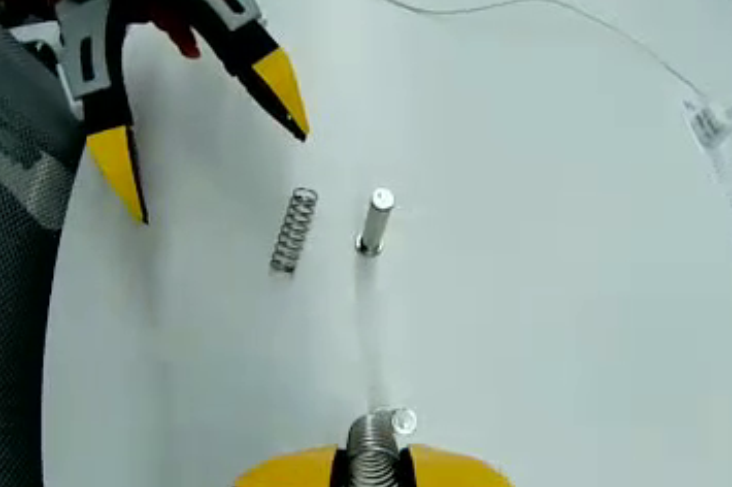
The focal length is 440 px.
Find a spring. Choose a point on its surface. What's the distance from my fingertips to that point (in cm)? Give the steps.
Where the fingertips would meet: pixel (387, 443), depth ≈ 12.5 cm
Spring: pixel (295, 228), depth ≈ 26.1 cm
Forward = object depth - fingertip depth = 26.1 - 12.5 = 13.6 cm
Right of the fingertips ≈ -5.2 cm
Down from the fingertips ≈ -7.1 cm
Total distance = √(forward² + right² + down²) = √(13.6² + (-5.2)² + (-7.1)²) = 16.2 cm
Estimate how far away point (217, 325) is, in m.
0.236
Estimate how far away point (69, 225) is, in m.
0.246
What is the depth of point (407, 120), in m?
0.313
